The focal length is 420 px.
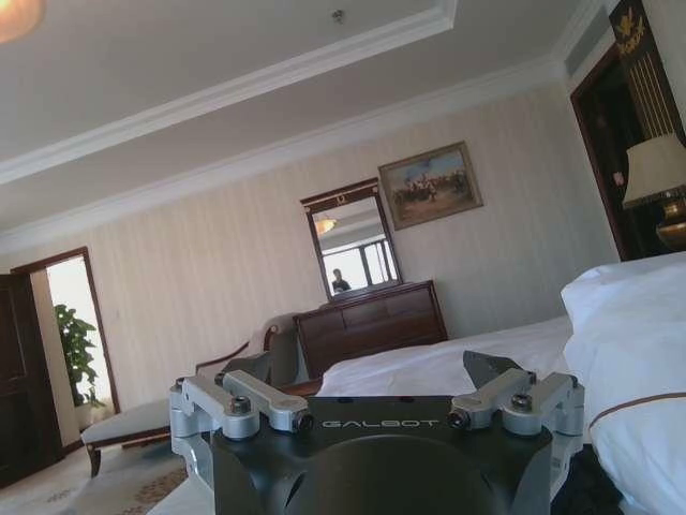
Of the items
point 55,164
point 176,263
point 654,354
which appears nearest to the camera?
point 654,354

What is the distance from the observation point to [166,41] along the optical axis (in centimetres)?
247.6

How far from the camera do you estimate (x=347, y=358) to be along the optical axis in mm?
3403

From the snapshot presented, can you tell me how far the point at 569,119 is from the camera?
12.051ft

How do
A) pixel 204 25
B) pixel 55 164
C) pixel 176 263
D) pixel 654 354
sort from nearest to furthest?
1. pixel 654 354
2. pixel 204 25
3. pixel 55 164
4. pixel 176 263

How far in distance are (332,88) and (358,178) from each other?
906 mm

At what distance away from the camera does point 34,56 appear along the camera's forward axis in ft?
7.625

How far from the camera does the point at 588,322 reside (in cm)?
60.9

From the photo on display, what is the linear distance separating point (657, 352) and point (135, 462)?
409.2 centimetres

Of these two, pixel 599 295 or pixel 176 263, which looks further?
pixel 176 263

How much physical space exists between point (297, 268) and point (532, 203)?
2.196m

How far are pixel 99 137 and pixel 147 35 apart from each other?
47.40 inches

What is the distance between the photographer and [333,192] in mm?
3886

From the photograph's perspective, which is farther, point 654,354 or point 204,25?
point 204,25

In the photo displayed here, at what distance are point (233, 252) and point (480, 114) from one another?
264.8 cm

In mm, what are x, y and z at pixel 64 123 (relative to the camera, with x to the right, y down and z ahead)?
(-2024, -1010, 3029)

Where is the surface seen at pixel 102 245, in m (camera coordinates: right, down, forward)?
(-2.511, -0.191, 4.353)

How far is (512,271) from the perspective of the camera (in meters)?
3.698

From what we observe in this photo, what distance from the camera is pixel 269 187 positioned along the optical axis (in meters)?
4.094

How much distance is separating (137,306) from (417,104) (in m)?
3.378

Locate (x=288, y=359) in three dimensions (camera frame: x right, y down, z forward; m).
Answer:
(-0.485, 0.837, 3.673)

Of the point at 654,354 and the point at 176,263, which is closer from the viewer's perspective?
the point at 654,354

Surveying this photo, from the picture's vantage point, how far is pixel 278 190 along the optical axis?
4.079 m
